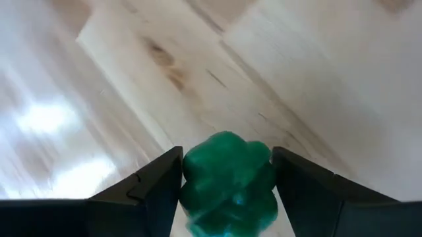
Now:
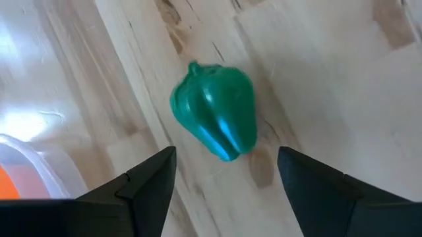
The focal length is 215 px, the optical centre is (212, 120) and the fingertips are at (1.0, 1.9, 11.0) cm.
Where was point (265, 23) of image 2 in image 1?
[250, 35]
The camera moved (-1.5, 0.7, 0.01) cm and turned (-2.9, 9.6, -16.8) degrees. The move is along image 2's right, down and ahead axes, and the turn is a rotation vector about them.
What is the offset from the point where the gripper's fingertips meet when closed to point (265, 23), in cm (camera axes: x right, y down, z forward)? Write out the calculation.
Match in image 1: (250, 35)
Lens distortion: small
With the camera's turn undone = (250, 35) rotated by (2.9, -9.6, 16.8) degrees = (239, 34)
Parallax in x = 239 - 265 = -26 px
Pixels from centre = 239 - 212 = 27 px
Depth = (focal length · move right - pixels from centre · move ahead) / parallax = (215 · (-1.5) - 27 · 0.01) / (-26) = (-322.5 - 0.27) / (-26) = -322.77 / (-26) = 12.4 cm
Right of the camera = (x - centre x) · depth / focal length = (265 - 212) · 12.4 / 215 = 3.1 cm
Down from the camera = (y - centre y) · depth / focal length = (23 - 120) · 12.4 / 215 = -5.6 cm
Offset = (right, down, depth) - fingertips = (3.1, -5.6, 12.4) - (1.0, 1.9, 11.0) = (2.1, -7.5, 1.4) cm
Between the fingers? no
